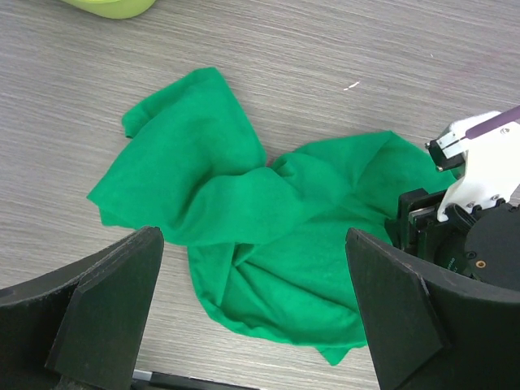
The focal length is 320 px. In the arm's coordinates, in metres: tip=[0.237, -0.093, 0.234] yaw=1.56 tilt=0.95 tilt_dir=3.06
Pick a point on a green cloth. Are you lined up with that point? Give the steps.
Green cloth: at (262, 229)
Where the gripper would land if lowered vertically: (240, 227)
Error right in the image ≈ 0.021 m
Error up in the image ≈ -0.002 m
Image right, in the arm's axes = (cos(yaw), sin(yaw)) = (cos(1.56), sin(1.56)) = (0.011, 1.000)
Image up, in the arm's axes = (-sin(yaw), cos(yaw)) = (-1.000, 0.011)
Move = error right · image right + error up · image up = 0.021 · (0.011, 1.000) + (-0.002) · (-1.000, 0.011) = (0.002, 0.021) m
Goal = tip + move = (0.237, -0.093) + (0.002, 0.021) = (0.239, -0.072) m
Distance to move = √(0.002² + 0.021²) = 0.021 m
Lined up (within 0.02 m)? 0.021 ≥ 0.02, so no
